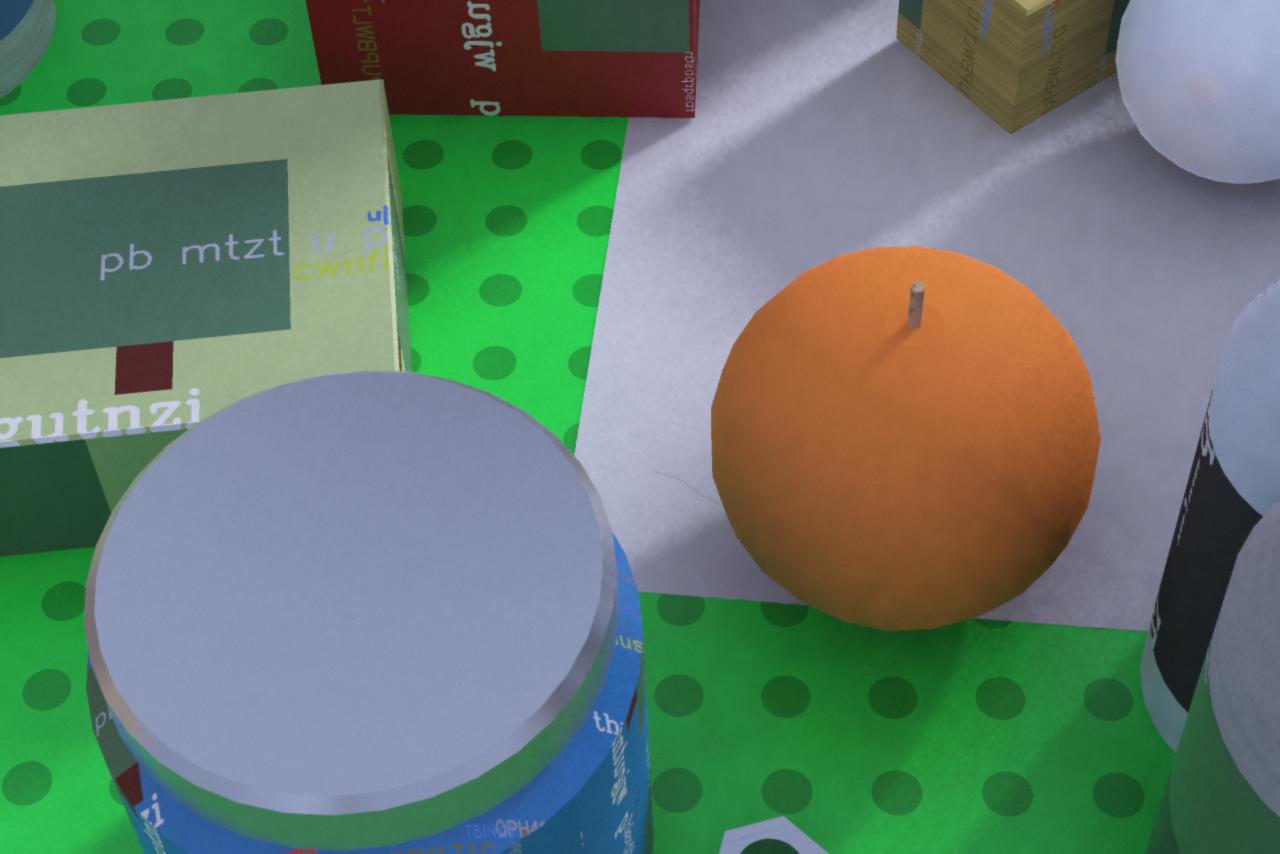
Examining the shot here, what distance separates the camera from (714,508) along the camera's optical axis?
18.96 inches

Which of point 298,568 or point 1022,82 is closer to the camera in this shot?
point 298,568

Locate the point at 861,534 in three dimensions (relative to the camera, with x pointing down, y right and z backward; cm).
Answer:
(1.9, 3.9, -41.8)

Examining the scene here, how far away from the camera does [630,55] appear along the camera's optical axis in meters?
0.53

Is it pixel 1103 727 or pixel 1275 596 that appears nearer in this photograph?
pixel 1275 596

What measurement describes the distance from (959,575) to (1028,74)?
15.4 centimetres

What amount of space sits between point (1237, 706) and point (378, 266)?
212mm

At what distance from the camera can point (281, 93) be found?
0.51 metres

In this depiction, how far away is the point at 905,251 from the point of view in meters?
0.44

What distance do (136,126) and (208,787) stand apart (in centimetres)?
20.5

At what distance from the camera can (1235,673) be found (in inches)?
12.95

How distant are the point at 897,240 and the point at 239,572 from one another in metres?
0.21

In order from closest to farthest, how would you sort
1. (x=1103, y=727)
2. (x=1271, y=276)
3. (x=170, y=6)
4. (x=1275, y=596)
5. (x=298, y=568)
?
1. (x=1275, y=596)
2. (x=298, y=568)
3. (x=1103, y=727)
4. (x=1271, y=276)
5. (x=170, y=6)

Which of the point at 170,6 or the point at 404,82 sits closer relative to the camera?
the point at 404,82

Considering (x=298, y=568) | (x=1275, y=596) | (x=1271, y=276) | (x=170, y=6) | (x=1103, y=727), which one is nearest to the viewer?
(x=1275, y=596)

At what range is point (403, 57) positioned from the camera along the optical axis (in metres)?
0.54

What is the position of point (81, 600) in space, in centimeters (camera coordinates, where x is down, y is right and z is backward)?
(3.5, -11.3, -47.3)

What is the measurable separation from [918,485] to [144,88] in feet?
0.79

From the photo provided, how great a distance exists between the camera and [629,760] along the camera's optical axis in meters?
0.38

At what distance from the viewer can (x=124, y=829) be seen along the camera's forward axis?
0.44 metres

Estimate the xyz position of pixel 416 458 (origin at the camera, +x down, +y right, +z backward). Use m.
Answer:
(0.005, -0.035, -0.372)

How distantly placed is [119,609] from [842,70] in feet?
0.86

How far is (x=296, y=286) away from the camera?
1.550 feet
